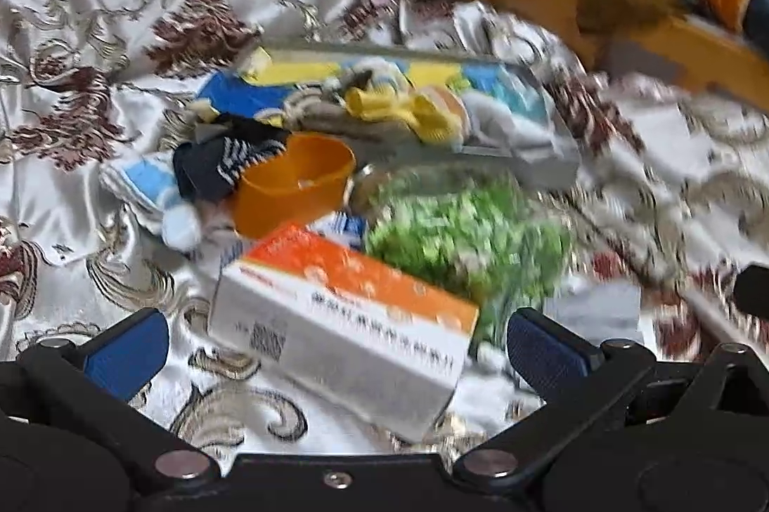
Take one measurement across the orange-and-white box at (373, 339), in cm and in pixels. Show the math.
Real size ≈ 12.4 cm
Edges: (227, 266), (458, 382)
Apparent size = √((458 - 227)² + (382 - 266)²) = 258 px
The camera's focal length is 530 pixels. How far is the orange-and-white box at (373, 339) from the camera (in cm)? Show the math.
Distance from the camera = focal length × real size / apparent size = 530 × 12.4 / 258 = 25.5 cm
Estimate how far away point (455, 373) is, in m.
0.23
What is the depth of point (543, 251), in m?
0.32
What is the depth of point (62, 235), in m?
0.31
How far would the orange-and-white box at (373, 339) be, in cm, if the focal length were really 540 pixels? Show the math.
Distance from the camera = focal length × real size / apparent size = 540 × 12.4 / 258 = 26.0 cm
